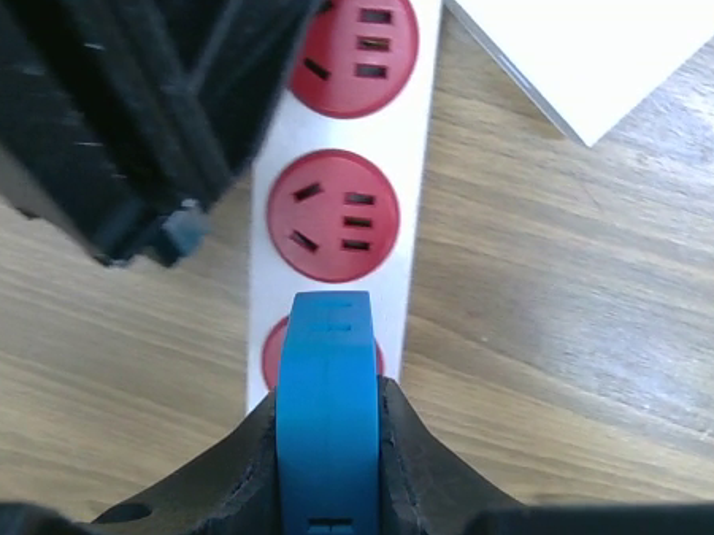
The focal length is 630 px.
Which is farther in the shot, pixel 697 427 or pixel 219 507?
pixel 697 427

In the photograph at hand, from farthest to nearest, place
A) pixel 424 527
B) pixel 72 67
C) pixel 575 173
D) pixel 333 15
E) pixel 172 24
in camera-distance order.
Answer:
pixel 575 173 > pixel 333 15 > pixel 172 24 > pixel 72 67 > pixel 424 527

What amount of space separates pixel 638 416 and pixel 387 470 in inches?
5.91

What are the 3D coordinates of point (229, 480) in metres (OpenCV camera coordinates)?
(-0.018, 0.030, 0.086)

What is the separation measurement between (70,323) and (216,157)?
0.143 meters

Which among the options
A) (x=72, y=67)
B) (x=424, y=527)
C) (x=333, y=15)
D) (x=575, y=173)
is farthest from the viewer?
(x=575, y=173)

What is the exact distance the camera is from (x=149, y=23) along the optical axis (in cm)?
8.9

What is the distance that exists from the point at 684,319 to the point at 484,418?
2.84 inches

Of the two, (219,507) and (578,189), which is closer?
(219,507)

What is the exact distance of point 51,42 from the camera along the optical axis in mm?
86

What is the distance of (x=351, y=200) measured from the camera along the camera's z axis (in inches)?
6.77

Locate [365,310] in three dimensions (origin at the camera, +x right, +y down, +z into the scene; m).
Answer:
(0.002, 0.009, 0.131)

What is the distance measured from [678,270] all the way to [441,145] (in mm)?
84

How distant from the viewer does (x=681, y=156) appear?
187mm

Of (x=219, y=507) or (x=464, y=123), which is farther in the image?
(x=464, y=123)

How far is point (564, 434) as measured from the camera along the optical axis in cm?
21.3

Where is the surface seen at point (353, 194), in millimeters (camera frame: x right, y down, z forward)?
(-1, -19, 172)

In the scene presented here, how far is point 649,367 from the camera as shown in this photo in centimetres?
20.4

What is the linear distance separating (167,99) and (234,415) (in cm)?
15.2

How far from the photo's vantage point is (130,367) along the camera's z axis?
226mm

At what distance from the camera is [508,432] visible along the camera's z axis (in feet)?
0.707

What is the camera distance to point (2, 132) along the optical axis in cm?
7.6

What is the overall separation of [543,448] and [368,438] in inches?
5.31
